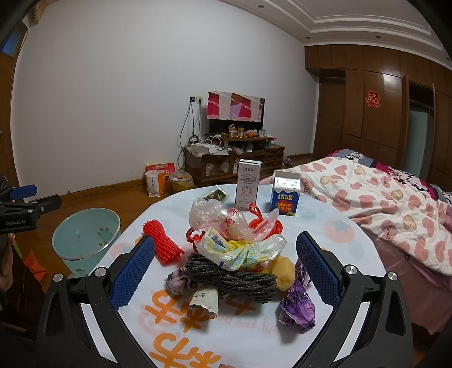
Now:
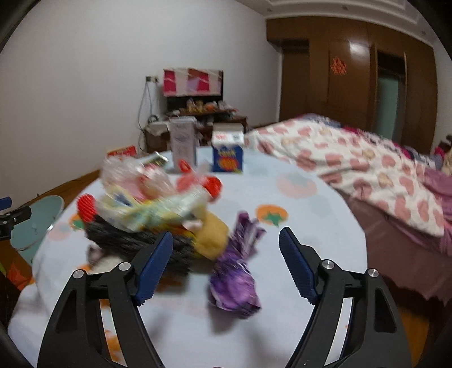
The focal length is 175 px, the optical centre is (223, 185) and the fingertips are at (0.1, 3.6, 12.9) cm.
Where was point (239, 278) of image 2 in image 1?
[306, 304]
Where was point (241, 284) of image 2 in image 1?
[308, 308]
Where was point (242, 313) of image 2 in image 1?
[303, 329]
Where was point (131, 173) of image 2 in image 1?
[217, 215]
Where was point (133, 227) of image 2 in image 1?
[234, 267]
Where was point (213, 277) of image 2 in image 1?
[282, 303]
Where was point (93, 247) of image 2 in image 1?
[173, 275]
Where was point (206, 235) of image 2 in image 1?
[283, 273]
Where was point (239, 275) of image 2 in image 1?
[306, 302]
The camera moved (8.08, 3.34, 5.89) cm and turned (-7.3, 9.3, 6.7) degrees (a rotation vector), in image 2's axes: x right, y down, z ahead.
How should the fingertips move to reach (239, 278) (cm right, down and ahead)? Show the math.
In image 1: (306, 304)
Lens distortion: too large to triangulate
Depth by eye ≈ 14.6 cm
Right of the camera ≈ 1.5 cm
Down from the camera ≈ 8.6 cm
From the fingertips = (right, down, depth) − fingertips = (1.5, 8.6, 14.6) − (0.1, 3.6, 12.9) = (1.4, 5.0, 1.7) cm
Between the fingers? no
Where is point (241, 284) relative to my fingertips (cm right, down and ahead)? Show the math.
In image 1: (308, 308)
Lens distortion: too large to triangulate
Depth by eye ≈ 14.0 cm
Right of the camera ≈ 1.6 cm
Down from the camera ≈ 8.9 cm
From the fingertips = (right, down, depth) − fingertips = (1.6, 8.9, 14.0) − (0.1, 3.6, 12.9) = (1.5, 5.3, 1.1) cm
Between the fingers? no
